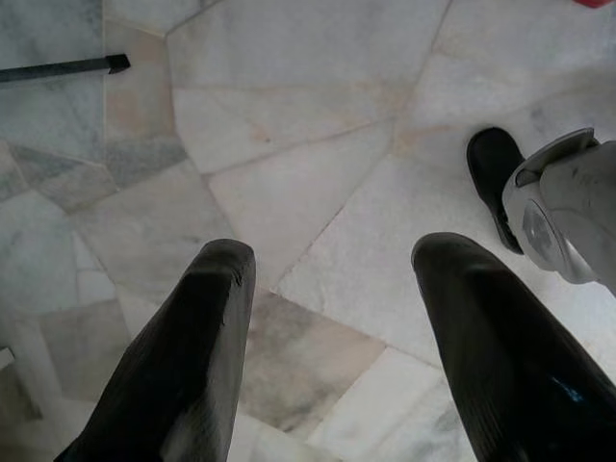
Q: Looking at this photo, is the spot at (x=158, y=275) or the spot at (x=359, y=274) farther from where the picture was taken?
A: That's the spot at (x=158, y=275).
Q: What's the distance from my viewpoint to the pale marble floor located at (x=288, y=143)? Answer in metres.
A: About 0.646 m.
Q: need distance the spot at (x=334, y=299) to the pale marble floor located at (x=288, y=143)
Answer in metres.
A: Looks like 0.285 m.
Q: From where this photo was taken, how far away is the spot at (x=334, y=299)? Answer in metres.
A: Maybe 0.707 m.
